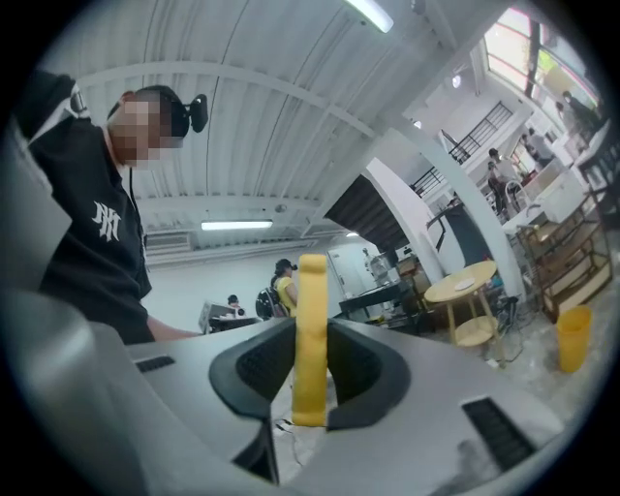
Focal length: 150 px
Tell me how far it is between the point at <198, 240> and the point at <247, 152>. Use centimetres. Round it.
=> About 224 centimeters, straight-line.
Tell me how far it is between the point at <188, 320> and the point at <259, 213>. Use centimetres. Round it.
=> About 263 centimeters, straight-line.
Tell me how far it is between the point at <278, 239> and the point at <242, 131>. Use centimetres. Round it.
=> About 296 centimeters, straight-line.
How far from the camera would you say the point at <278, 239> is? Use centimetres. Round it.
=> Maybe 402 centimeters.
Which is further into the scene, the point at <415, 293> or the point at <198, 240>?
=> It would be the point at <198, 240>.
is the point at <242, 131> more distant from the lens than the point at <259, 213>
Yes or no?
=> no
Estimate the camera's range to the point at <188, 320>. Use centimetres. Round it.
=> Depth: 224 centimeters.
